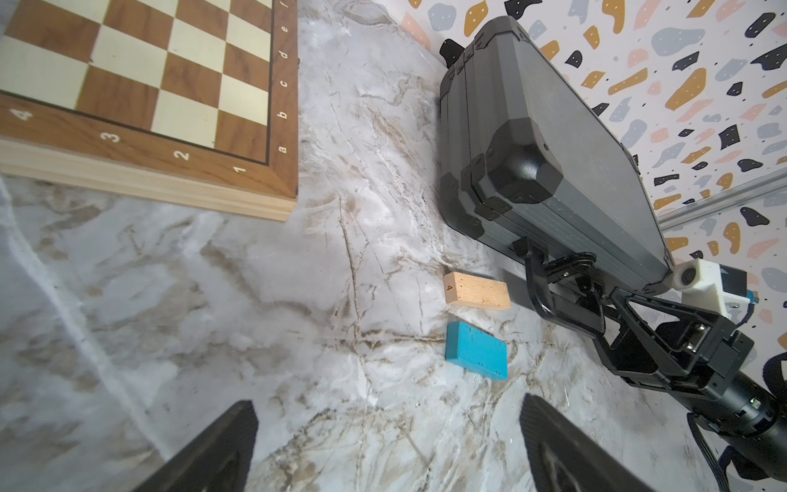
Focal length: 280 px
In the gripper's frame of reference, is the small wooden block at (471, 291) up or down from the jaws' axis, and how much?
0.050 m down.
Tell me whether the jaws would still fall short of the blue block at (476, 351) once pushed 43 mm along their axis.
Yes.
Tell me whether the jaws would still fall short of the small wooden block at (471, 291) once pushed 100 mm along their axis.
Yes.
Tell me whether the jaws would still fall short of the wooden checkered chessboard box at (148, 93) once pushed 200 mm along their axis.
No.
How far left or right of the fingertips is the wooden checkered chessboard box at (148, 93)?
0.119 m left.
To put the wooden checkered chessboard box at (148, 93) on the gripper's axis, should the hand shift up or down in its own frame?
Up.
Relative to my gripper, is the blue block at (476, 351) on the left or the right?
Right.
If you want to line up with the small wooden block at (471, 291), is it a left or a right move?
Right.
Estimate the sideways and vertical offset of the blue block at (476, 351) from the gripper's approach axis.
0.072 m right, 0.079 m down.
